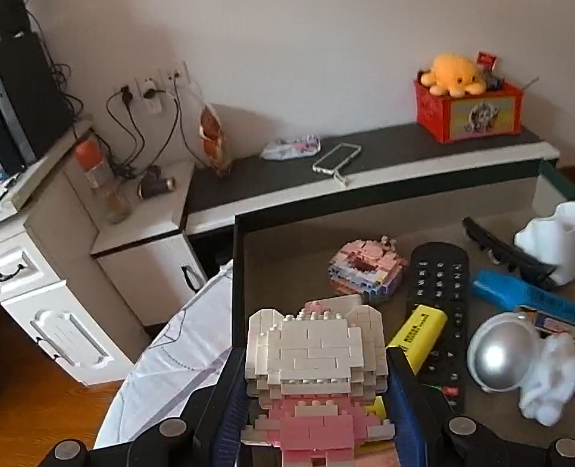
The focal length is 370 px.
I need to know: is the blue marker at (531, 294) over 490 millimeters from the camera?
Nope
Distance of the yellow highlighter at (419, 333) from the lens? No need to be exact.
Roughly 196 millimeters from the viewpoint.
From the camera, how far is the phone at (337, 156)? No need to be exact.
About 1083 millimeters from the camera.
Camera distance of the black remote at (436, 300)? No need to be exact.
The camera is 224 millimeters from the black remote at (436, 300).
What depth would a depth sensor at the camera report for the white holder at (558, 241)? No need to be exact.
Estimated at 202 millimeters.
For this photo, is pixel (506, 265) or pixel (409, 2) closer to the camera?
Pretty sure it's pixel (506, 265).
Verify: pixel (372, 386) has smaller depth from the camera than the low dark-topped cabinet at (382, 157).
Yep
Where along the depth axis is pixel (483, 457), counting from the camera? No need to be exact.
Looks like 58 millimeters.
